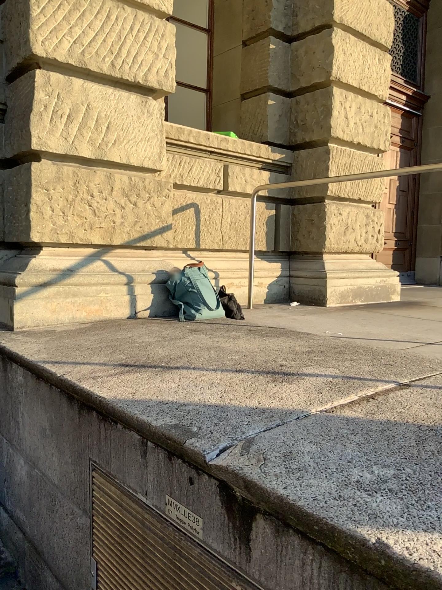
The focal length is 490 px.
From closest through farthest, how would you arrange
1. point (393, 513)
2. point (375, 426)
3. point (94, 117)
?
1. point (393, 513)
2. point (375, 426)
3. point (94, 117)

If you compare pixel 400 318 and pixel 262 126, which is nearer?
pixel 400 318

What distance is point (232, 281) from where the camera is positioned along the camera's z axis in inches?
168

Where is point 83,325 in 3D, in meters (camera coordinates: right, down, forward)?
(-0.76, 0.20, 2.69)

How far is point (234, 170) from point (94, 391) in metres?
3.13

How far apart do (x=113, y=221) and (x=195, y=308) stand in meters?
0.75

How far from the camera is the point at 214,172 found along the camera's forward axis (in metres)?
4.16

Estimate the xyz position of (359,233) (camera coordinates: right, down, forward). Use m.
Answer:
(1.35, -0.54, 4.75)

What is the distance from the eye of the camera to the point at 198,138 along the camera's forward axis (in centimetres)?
402

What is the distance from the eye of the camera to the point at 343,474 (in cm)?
99

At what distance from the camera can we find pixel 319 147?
15.0 ft

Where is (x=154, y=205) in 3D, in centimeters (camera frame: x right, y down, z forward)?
(-44, -56, 326)

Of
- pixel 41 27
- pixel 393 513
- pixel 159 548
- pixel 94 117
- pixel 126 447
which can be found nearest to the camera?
pixel 393 513

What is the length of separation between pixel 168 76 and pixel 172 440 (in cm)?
270

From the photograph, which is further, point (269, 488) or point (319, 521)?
point (269, 488)

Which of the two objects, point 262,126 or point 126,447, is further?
point 262,126

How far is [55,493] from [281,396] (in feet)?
4.28

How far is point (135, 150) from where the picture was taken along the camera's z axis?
10.2 ft

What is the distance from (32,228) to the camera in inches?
109

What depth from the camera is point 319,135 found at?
14.9 ft

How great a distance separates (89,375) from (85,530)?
72 centimetres

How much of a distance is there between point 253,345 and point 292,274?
101 inches

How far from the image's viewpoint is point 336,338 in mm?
2428
